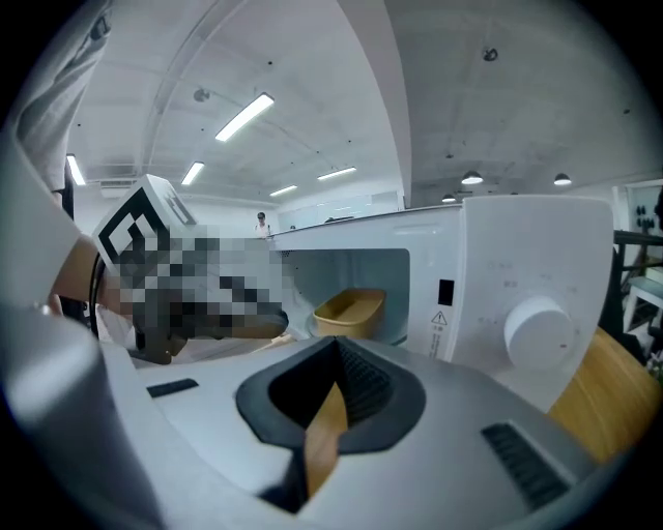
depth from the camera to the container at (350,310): 0.36 m
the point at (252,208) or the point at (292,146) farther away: the point at (252,208)
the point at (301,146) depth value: 3.52 m
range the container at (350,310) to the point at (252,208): 6.22 m
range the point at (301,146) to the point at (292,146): 0.24 m
